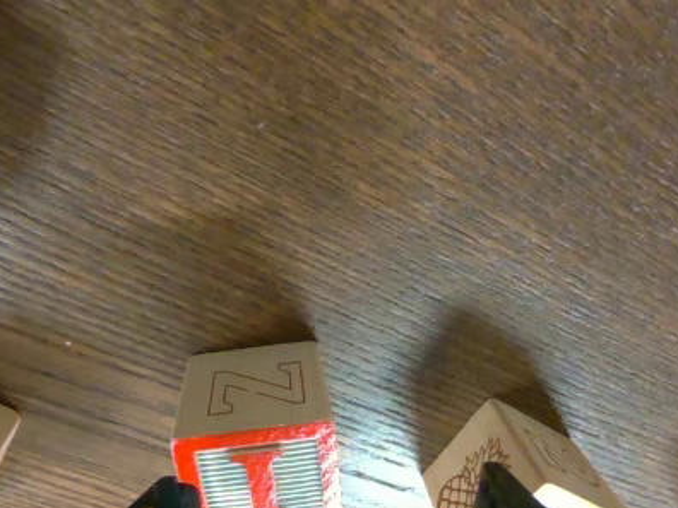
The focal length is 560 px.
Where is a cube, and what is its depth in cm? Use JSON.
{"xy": [252, 445], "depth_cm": 10.3}
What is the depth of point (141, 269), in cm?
11.8
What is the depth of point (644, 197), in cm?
12.1
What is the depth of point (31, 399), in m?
0.129
